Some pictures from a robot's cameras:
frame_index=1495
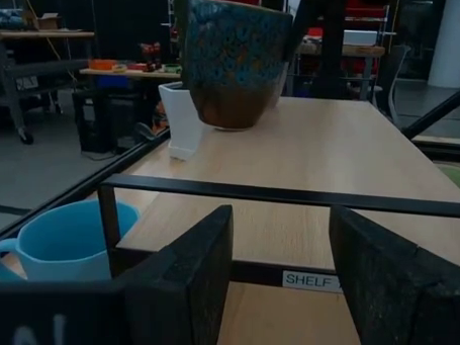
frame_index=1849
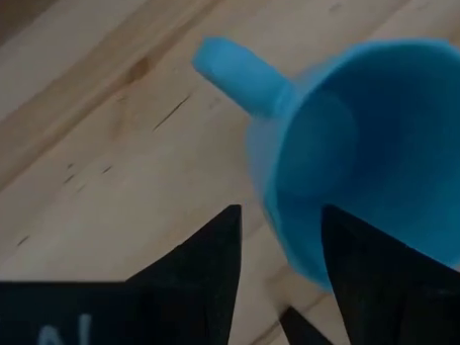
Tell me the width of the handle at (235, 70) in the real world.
1.5 cm or so.
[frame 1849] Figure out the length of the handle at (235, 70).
I'd guess 3.3 cm.
